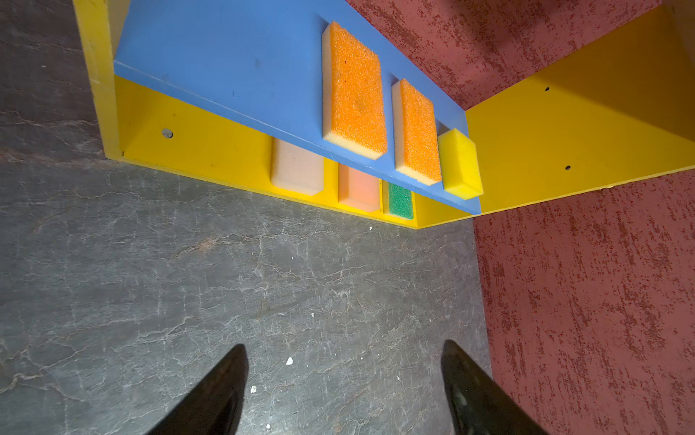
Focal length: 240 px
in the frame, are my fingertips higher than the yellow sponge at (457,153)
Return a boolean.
False.

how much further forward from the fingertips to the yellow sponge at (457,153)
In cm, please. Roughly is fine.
~29 centimetres.

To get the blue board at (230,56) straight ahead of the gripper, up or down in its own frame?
Up.

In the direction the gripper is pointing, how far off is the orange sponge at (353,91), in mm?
~204 millimetres.

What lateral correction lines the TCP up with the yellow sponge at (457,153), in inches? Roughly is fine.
7 inches right.

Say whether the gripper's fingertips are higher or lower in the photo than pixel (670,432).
Higher.

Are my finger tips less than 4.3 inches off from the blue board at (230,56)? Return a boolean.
False

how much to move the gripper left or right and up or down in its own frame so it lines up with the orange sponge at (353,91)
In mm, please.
11 millimetres right / 82 millimetres up.

